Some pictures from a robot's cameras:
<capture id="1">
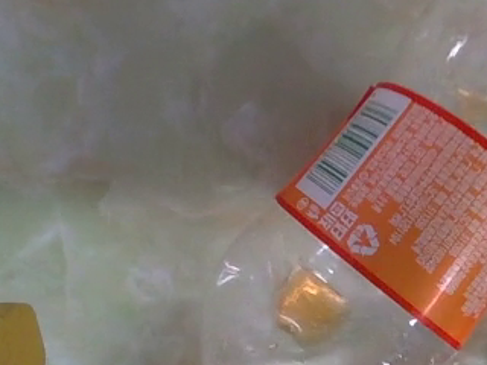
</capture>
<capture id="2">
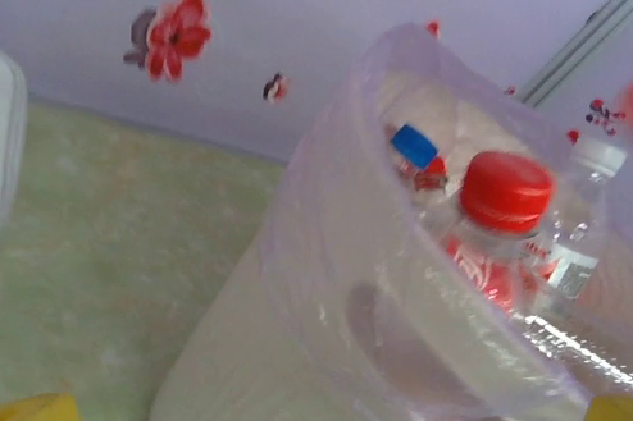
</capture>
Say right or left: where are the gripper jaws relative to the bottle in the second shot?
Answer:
left
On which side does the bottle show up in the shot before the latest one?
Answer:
right
